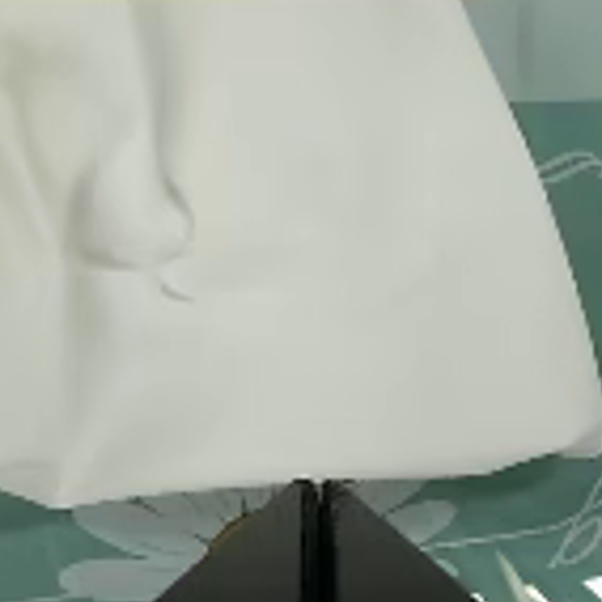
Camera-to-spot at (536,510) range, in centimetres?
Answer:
32.0 cm.
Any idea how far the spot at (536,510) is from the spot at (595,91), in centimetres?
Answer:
13.0 cm.
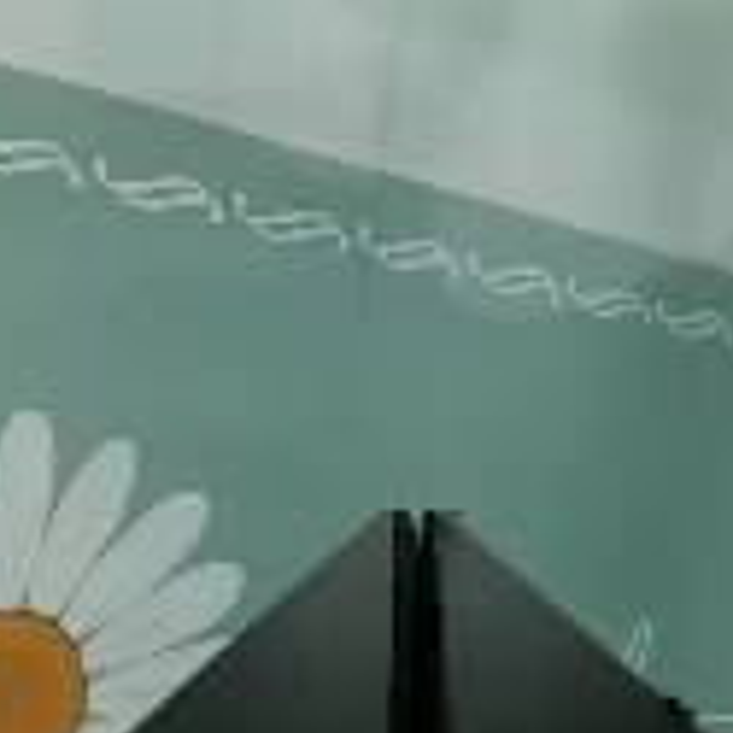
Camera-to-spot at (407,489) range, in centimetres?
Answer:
35.5 cm.
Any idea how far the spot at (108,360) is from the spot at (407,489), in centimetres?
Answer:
8.6 cm.
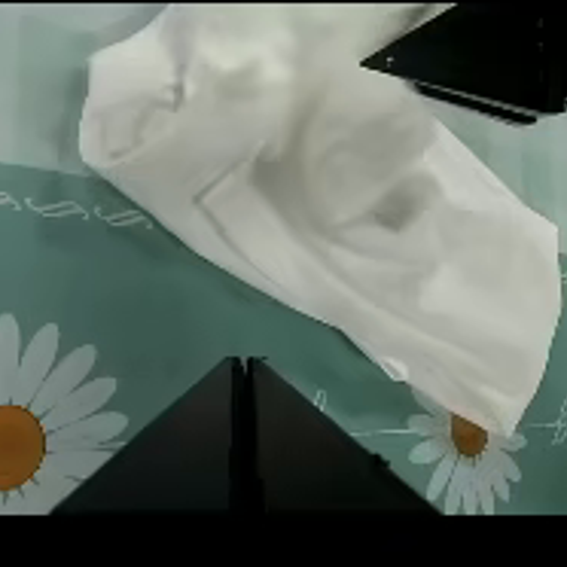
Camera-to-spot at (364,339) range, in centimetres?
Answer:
44.3 cm.
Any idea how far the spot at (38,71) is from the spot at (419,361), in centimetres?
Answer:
27.4 cm.
